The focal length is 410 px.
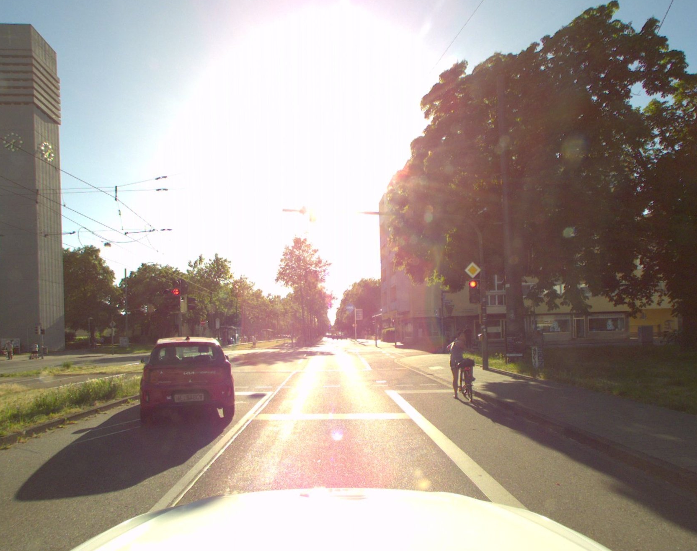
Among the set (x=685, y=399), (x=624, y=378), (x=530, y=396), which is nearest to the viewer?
(x=685, y=399)

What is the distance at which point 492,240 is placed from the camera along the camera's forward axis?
1722 cm

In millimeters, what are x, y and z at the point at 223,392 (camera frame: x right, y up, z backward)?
(-2219, -2016, -6809)

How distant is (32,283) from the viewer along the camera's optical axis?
47854 mm

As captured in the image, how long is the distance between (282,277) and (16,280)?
32240 mm

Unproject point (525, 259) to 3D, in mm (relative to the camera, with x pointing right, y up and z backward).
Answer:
(9180, 729, -22125)

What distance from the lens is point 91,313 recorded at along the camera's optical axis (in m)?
62.6

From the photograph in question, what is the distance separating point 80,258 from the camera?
210 feet

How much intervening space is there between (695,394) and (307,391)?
8018 mm

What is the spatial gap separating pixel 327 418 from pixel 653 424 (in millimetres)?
4920

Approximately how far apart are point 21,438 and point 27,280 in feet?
179

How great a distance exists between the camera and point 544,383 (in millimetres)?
9985

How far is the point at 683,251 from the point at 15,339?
57.4m

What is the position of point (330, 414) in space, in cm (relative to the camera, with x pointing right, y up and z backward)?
(-37, -261, -743)

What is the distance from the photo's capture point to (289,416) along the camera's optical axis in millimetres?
7268

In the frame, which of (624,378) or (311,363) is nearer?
(624,378)

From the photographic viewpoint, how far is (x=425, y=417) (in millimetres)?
7173

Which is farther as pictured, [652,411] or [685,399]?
[685,399]

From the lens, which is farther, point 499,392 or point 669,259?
point 669,259

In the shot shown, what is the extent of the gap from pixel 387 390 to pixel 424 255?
952cm

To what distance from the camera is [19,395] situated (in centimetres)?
984

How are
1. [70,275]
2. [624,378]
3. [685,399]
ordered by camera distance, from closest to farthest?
[685,399]
[624,378]
[70,275]

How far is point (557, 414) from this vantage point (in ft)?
22.3
